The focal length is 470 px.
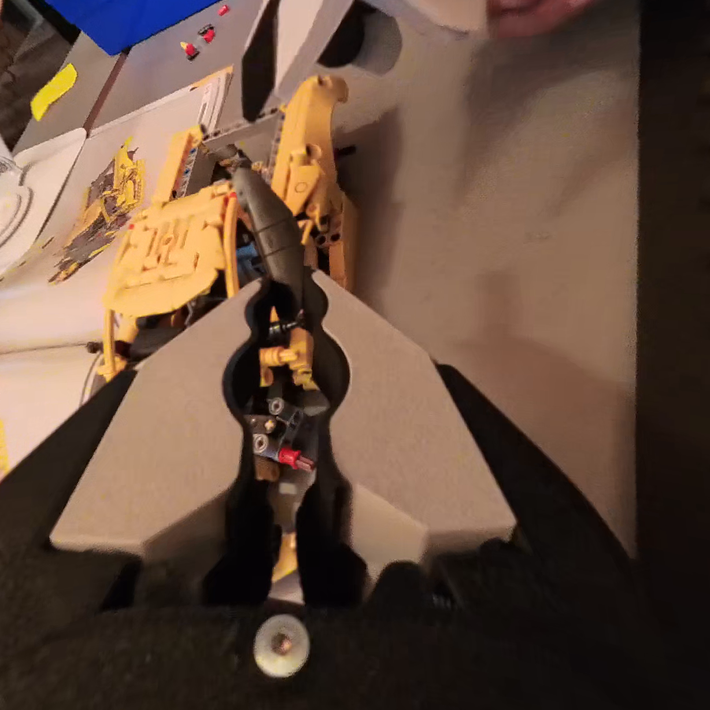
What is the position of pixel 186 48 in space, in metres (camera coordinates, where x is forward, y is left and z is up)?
(0.407, 0.164, 0.296)

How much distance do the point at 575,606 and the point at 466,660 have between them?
0.018 metres

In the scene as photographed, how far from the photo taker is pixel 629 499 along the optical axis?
0.524 feet

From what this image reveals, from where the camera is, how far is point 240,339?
0.101 meters

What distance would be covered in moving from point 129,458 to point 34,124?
0.664 m

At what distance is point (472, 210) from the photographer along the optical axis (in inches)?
8.67

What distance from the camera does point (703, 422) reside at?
0.144 metres

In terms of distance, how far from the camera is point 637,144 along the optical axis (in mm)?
201

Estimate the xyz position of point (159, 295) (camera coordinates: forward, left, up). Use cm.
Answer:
(18.5, 8.4, 2.6)

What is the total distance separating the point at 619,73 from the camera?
21.6 cm

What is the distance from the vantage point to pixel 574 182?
205 mm

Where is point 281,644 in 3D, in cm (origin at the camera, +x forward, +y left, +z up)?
(5.4, 0.9, -3.2)

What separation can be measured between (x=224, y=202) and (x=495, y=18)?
0.463 ft

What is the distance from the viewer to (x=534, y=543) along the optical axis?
0.070 m

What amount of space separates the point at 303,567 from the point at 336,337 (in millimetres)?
120

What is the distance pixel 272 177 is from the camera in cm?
21.5

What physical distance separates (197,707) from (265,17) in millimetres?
193
